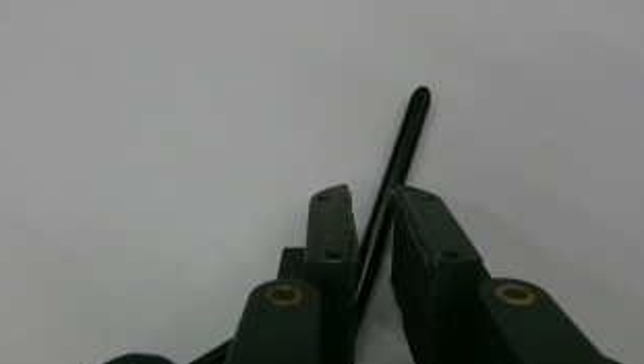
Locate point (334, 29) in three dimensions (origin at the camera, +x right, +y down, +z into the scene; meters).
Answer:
(0.004, -0.047, 0.142)

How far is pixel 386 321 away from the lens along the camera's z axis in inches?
4.19

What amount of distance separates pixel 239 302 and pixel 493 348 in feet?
0.215

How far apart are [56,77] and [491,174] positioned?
131 millimetres

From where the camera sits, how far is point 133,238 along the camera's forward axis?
0.382 ft

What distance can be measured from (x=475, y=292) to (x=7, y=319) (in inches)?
4.30

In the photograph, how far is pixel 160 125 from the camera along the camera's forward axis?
0.428 ft

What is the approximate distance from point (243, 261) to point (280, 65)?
0.200 ft

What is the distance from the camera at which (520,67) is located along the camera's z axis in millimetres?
134

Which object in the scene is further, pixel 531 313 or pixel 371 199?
pixel 371 199

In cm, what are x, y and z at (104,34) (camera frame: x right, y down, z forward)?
(-6.9, -4.7, 14.5)

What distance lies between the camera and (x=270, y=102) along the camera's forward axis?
13.2cm

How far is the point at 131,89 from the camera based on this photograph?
136mm

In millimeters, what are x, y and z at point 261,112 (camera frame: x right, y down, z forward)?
(-17, -20, 131)

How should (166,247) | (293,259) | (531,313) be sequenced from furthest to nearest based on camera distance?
(166,247) > (293,259) > (531,313)

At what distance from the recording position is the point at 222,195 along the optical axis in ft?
0.396

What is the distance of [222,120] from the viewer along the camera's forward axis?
13.0cm

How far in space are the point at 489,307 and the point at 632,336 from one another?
0.064 m

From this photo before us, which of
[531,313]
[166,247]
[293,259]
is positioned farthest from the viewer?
[166,247]

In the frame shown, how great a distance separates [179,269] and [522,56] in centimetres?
11.6

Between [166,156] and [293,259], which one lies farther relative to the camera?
[166,156]

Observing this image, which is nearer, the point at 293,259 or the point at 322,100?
the point at 293,259

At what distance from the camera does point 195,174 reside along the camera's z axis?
0.123 m
